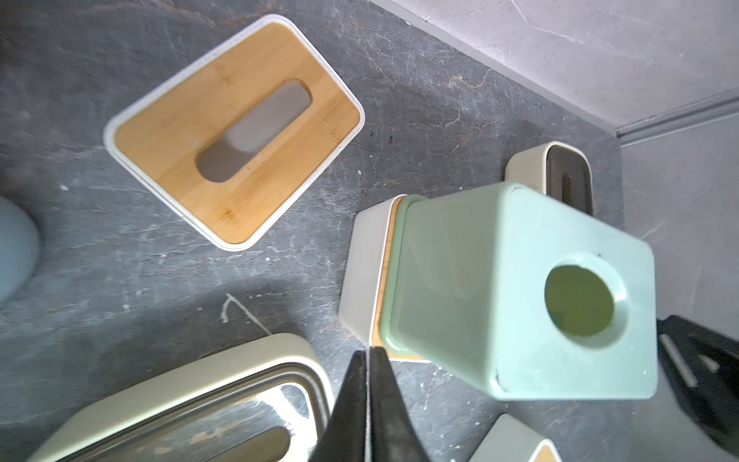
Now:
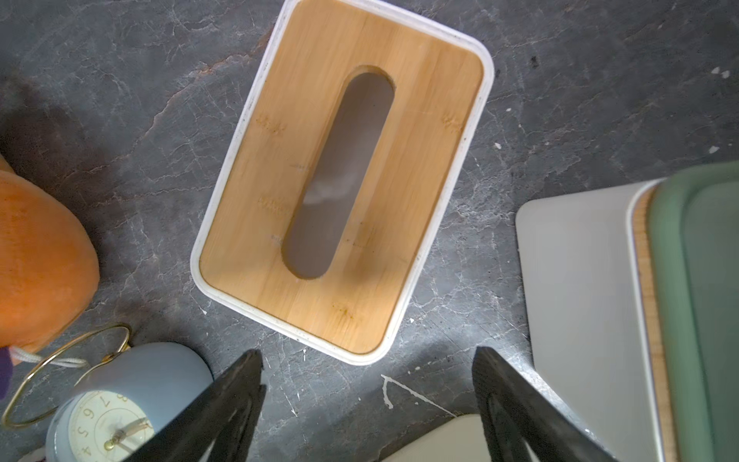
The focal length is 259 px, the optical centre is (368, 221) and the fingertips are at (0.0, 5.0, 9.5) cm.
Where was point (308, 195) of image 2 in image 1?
[231, 129]
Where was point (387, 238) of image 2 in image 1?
[275, 179]
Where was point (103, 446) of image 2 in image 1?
out of view
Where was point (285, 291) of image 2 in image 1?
[187, 181]
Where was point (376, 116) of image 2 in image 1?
[295, 109]
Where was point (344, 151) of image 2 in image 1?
[267, 117]
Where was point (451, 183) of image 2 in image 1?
[324, 166]
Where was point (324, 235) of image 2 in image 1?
[231, 160]
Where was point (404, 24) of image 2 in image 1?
[329, 74]
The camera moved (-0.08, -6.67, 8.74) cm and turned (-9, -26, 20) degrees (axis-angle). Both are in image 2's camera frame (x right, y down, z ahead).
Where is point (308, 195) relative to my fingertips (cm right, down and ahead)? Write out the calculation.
In image 1: (231, 129)
Lens distortion: small, but non-square pixels can throw off triangulation
Estimated depth ≈ 14.8 cm
Right of the camera = (x − centre x) × depth / focal length = (308 − 368) × 14.8 / 259 = -3.4 cm
Down from the camera = (y − centre y) × depth / focal length = (195 − 221) × 14.8 / 259 = -1.5 cm
Offset = (right, down, depth) − fingertips = (-3.4, -1.5, 14.8) − (0.0, 5.0, 9.5) = (-3.4, -6.5, 5.3) cm
Between the fingers? no
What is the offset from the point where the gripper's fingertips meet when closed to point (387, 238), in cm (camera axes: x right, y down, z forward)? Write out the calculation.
In image 1: (275, 179)
Lens distortion: small
With the camera's turn undone = (275, 179) rotated by (9, 26, -20) degrees = (378, 154)
Parallax in y = 154 − 238 = -84 px
Pixels from centre = 154 − 221 = -67 px
Depth = (focal length × move down − pixels from centre × move ahead) / parallax = (259 × (-6.67) − (-67) × 8.74) / (-84) = (-1727.53 − (-585.58)) / (-84) = -1141.95 / (-84) = 13.6 cm
Right of the camera = (x − centre x) × depth / focal length = (387 − 368) × 13.6 / 259 = 1.0 cm
Down from the camera = (y − centre y) × depth / focal length = (238 − 221) × 13.6 / 259 = 0.9 cm
Offset = (right, down, depth) − fingertips = (1.0, 0.9, 13.6) − (0.0, 5.0, 9.5) = (1.0, -4.1, 4.1) cm
Between the fingers? no
